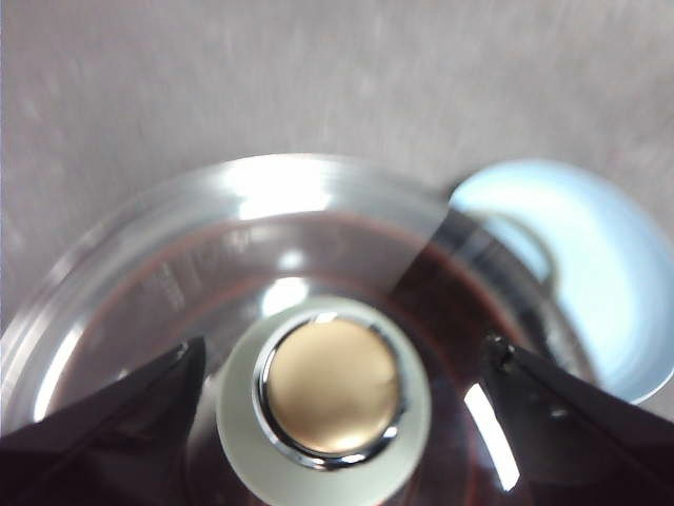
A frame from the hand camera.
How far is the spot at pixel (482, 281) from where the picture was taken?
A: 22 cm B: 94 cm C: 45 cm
A
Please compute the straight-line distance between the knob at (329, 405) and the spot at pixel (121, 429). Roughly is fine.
5 cm.
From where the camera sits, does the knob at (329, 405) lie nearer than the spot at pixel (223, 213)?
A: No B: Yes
B
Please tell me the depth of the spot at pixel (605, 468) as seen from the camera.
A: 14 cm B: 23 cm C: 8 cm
C
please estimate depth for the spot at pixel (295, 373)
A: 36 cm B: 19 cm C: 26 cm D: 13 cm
D
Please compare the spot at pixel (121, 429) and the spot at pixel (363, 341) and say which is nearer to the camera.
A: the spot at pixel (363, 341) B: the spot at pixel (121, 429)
B
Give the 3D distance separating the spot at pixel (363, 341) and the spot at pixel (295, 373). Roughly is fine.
2 cm.
